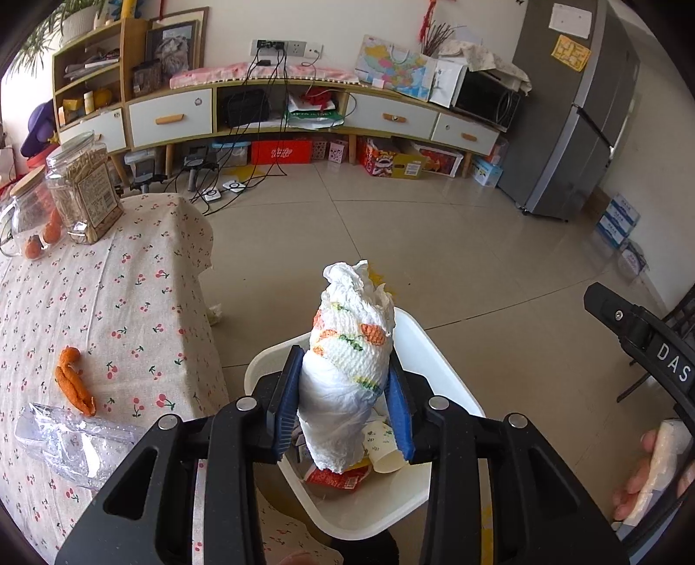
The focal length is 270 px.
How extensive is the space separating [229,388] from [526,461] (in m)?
0.534

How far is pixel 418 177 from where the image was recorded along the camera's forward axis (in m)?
1.250

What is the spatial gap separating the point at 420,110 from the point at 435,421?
135.6 cm

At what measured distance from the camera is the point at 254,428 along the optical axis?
6.8 centimetres

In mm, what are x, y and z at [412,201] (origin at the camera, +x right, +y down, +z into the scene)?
(300, -373, 1090)

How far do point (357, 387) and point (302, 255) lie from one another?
68.7cm

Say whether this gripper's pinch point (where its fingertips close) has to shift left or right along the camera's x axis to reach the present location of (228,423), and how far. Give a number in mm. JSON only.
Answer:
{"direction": "left", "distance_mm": 32}

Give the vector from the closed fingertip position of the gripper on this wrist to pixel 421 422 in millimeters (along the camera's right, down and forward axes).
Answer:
(24, 6, -59)

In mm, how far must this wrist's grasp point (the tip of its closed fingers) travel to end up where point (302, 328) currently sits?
484

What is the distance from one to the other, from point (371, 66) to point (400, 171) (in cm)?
58.5

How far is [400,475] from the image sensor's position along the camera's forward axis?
0.329m

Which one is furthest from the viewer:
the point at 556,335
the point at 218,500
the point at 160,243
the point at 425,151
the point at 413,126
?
the point at 425,151

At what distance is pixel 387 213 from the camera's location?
3.232ft

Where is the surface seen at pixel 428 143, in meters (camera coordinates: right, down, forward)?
(0.464, -0.784, 1.251)

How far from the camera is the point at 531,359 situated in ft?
2.124

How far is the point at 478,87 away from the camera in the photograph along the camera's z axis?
0.922m

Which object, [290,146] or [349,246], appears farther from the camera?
[290,146]

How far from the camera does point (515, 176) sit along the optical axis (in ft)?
4.328

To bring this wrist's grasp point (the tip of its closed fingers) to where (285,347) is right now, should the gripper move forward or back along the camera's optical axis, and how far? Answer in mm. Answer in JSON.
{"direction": "forward", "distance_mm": 150}

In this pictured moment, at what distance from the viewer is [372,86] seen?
94.7cm

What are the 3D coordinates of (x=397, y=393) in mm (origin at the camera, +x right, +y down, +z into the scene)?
(19, 36, 84)

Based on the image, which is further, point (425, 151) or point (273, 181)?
point (425, 151)

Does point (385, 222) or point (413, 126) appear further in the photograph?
point (413, 126)

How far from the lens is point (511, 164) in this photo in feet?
4.327

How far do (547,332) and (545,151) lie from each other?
108.9 centimetres

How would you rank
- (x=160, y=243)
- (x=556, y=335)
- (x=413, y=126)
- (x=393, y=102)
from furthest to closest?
(x=413, y=126) → (x=393, y=102) → (x=556, y=335) → (x=160, y=243)

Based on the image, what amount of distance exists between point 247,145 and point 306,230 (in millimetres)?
561
